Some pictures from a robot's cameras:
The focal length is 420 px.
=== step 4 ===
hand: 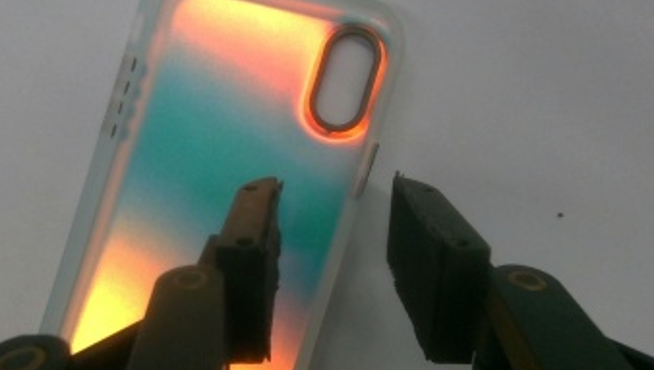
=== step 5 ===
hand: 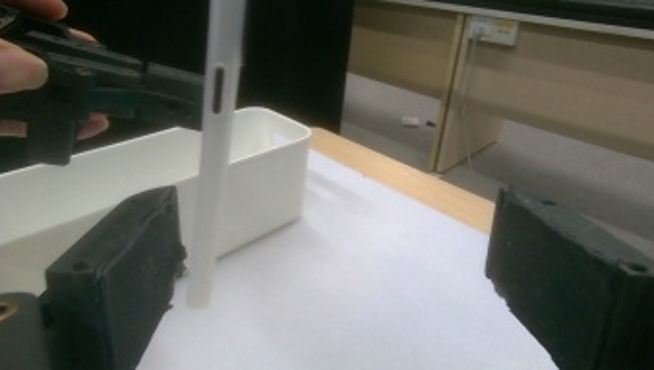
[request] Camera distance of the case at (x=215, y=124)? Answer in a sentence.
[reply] The depth at the case at (x=215, y=124) is 13.8 cm.
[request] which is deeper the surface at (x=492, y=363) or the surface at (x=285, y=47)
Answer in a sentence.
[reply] Given the surface at (x=492, y=363) and the surface at (x=285, y=47), the farther one from the lens is the surface at (x=285, y=47).
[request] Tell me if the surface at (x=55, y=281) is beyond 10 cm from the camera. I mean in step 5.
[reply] no
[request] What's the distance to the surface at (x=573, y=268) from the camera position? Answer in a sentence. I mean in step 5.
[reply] The range from the camera to the surface at (x=573, y=268) is 7.8 cm.
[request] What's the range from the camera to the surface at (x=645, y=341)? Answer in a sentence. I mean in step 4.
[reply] Relative to the camera, the surface at (x=645, y=341) sits at a depth of 12.7 cm.
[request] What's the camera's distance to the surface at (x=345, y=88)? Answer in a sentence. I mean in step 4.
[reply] Measured from the camera, the surface at (x=345, y=88) is 12.7 cm away.
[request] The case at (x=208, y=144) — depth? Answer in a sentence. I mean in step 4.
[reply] Measured from the camera, the case at (x=208, y=144) is 12.7 cm away.
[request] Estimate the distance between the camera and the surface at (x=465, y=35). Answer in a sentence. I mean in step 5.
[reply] The depth at the surface at (x=465, y=35) is 171.7 cm.
